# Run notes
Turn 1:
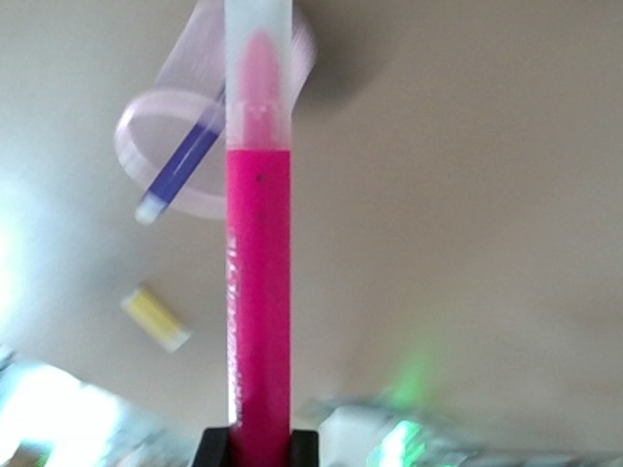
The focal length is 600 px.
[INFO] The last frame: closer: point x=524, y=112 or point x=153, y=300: Point x=524, y=112
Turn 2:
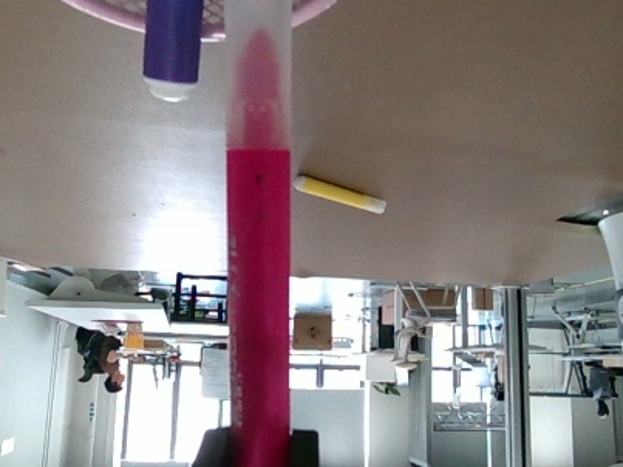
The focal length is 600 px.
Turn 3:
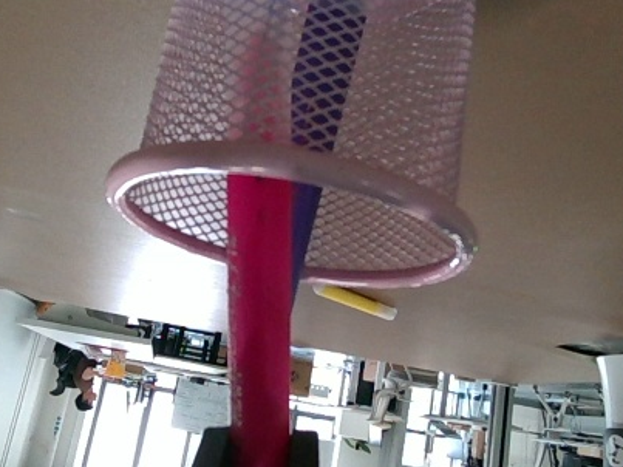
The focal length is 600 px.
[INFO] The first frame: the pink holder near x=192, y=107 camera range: 31.7 cm
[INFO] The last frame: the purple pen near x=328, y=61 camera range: 12.1 cm
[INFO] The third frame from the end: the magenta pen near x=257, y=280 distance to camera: 13.8 cm
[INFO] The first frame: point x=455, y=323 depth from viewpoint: 61.1 cm
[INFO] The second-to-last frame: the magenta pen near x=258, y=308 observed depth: 13.4 cm
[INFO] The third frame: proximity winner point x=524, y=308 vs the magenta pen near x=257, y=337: The magenta pen near x=257, y=337
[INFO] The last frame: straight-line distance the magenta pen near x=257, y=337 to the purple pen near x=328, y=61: 6.2 cm
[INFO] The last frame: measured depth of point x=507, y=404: 130.7 cm
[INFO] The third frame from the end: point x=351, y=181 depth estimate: 46.8 cm
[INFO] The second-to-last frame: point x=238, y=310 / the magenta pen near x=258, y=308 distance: 0.5 cm
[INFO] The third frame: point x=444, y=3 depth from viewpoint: 13.4 cm
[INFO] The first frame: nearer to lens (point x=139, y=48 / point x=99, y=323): Point x=139, y=48
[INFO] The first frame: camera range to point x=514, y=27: 32.1 cm
